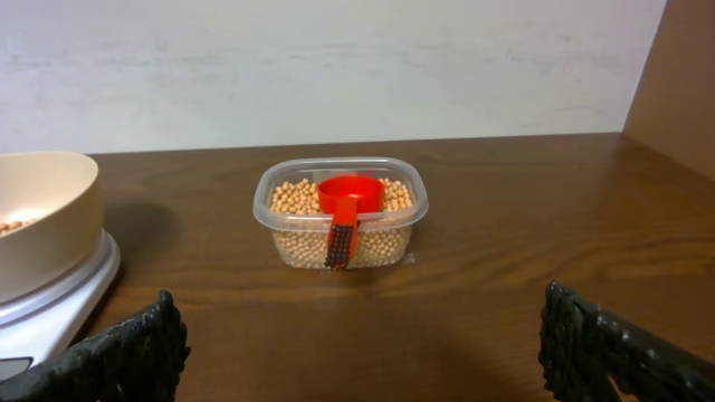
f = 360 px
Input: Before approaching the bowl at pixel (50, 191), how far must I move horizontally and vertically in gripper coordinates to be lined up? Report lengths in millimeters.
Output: Left by 297 millimeters; down by 67 millimeters
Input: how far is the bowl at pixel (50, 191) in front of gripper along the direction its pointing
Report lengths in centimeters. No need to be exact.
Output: Approx. 25 centimeters
